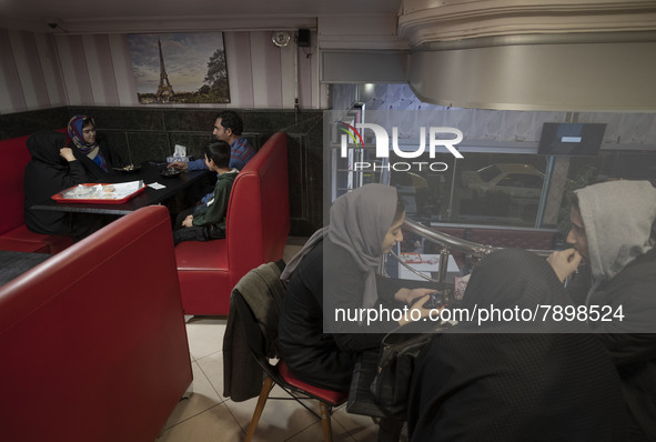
What's the spatial distance between the red leather booth sofa at [242, 232] and the woman wearing grey headscarf at [343, 289]? No need to be exact. Write numbers in words. Answer: one hundred twelve centimetres
Width of the woman wearing grey headscarf at [343, 289] please. No need to be exact. Write numbers in words. Answer: fifty-three centimetres
Would the eiffel tower photo on wall at [180, 68] make it through a 56 centimetres-wide passage? Answer: no
what depth is the woman wearing grey headscarf at [343, 289] at
No need to be exact. Write numbers in words. Answer: one hundred fifty-six centimetres
In the real world, how long is the red leather booth sofa at [242, 232]? No need to be exact. Write numbers in words. Answer: one hundred fifteen centimetres
